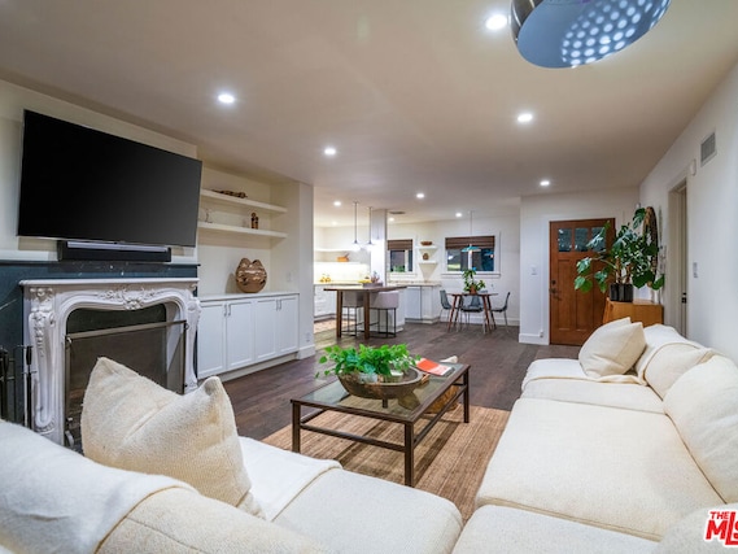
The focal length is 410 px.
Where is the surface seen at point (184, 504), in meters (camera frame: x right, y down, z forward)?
(-0.30, 0.37, 0.64)

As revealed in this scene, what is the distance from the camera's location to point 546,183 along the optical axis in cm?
579

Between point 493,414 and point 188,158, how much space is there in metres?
3.44

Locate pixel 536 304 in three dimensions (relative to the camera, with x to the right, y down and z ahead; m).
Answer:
(2.68, 0.44, 6.66)

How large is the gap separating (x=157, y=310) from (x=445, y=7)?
3274 millimetres

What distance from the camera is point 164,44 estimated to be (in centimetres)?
218

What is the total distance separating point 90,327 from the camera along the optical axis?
3.14 metres

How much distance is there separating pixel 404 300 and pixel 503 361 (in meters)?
4.23

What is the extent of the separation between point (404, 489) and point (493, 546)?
0.33 m

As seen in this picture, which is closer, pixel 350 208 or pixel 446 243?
pixel 350 208

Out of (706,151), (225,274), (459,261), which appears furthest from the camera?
(459,261)

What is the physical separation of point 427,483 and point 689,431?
4.03ft

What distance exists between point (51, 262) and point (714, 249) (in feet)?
15.1

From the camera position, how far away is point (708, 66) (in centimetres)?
255

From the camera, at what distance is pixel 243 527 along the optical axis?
0.61 meters

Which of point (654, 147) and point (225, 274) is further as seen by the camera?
point (225, 274)

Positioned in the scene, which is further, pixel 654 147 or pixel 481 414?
pixel 654 147

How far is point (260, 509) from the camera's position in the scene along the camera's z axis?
104 cm

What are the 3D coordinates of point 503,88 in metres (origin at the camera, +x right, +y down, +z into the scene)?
(0.91, -1.27, 2.79)

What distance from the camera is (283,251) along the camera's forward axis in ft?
18.1

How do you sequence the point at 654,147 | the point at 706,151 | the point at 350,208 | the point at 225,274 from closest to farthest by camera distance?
1. the point at 706,151
2. the point at 654,147
3. the point at 225,274
4. the point at 350,208

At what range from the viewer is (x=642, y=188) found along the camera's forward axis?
5.81 metres

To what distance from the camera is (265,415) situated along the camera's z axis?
329 cm
